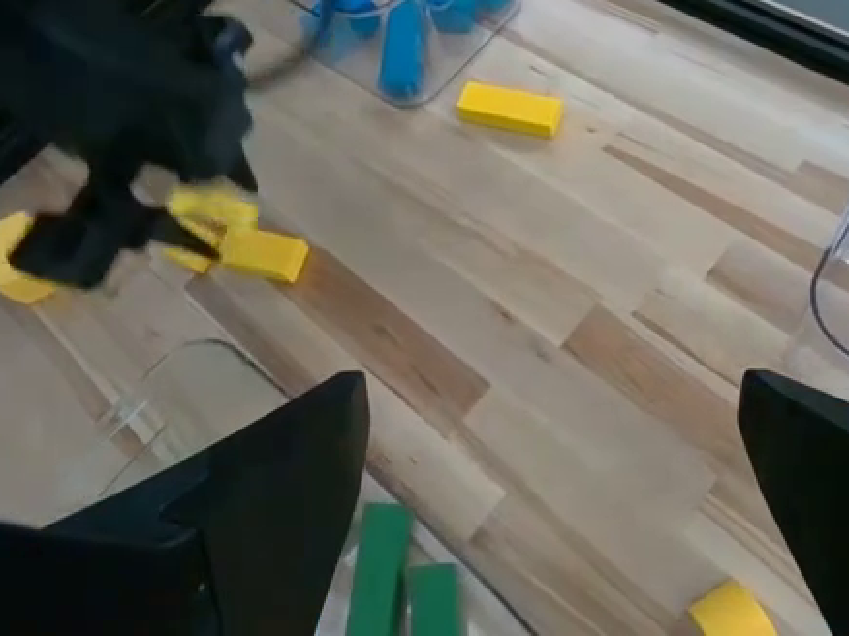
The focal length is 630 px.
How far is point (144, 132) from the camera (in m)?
0.297
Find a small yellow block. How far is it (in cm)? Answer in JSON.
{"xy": [493, 105], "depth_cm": 47.0}
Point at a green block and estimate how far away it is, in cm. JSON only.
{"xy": [384, 520], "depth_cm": 36.2}
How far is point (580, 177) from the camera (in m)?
0.447
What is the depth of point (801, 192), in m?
0.414
